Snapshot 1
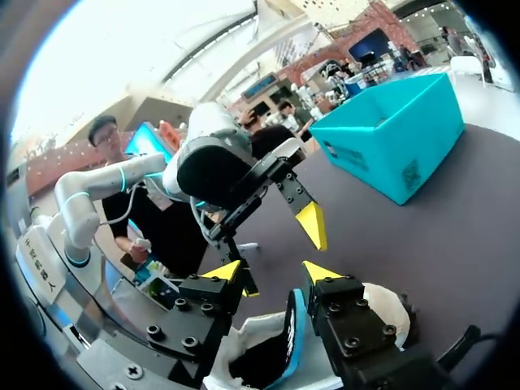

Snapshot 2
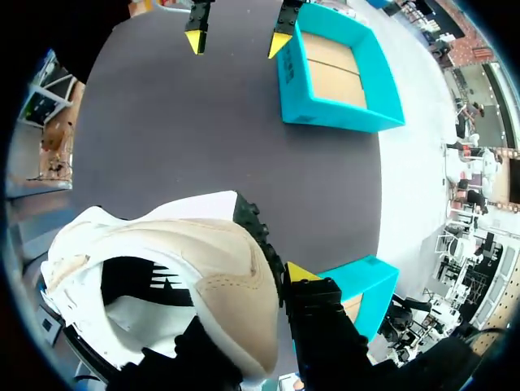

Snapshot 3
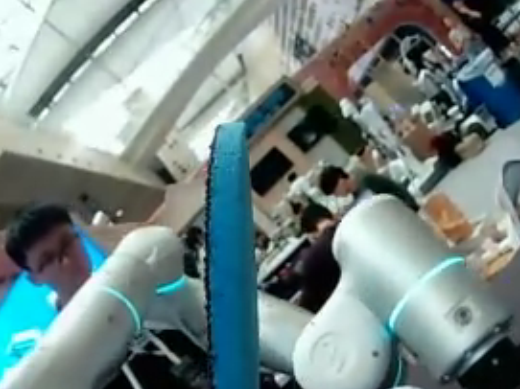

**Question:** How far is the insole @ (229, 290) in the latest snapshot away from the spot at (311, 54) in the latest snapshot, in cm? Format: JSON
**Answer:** {"value_cm": 755.2}

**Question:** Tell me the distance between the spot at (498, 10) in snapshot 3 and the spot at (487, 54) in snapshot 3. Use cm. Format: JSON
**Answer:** {"value_cm": 203.2}

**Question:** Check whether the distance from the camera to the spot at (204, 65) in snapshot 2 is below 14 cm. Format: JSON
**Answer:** {"value": false}

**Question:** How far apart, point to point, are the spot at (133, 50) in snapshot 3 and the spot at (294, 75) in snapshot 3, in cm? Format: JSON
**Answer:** {"value_cm": 303.9}

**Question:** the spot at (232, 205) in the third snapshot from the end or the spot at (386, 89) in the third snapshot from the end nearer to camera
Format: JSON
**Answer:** {"value": "spot at (232, 205) in the third snapshot from the end"}

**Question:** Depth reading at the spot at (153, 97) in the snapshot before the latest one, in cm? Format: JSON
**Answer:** {"value_cm": 28.5}

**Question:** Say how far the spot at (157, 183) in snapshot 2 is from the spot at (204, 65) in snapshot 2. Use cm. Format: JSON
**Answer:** {"value_cm": 31.2}

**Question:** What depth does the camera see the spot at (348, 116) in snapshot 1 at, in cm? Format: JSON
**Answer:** {"value_cm": 49.8}

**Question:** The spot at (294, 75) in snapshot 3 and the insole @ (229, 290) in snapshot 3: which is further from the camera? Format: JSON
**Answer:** {"value": "spot at (294, 75) in snapshot 3"}

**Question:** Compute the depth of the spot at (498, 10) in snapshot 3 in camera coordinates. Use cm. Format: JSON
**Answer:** {"value_cm": 514.8}

